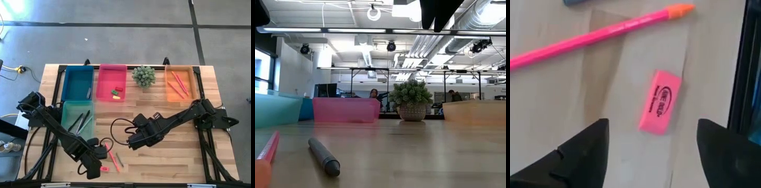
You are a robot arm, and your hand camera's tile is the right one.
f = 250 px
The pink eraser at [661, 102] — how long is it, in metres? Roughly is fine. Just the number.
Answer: 0.05
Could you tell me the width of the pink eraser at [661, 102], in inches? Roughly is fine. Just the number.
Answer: 1
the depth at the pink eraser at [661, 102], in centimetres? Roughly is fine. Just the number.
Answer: 20
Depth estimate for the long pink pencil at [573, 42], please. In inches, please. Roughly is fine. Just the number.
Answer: 7
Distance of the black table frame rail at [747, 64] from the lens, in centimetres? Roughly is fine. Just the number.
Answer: 22
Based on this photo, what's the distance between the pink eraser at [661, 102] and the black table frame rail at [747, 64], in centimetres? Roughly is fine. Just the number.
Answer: 9
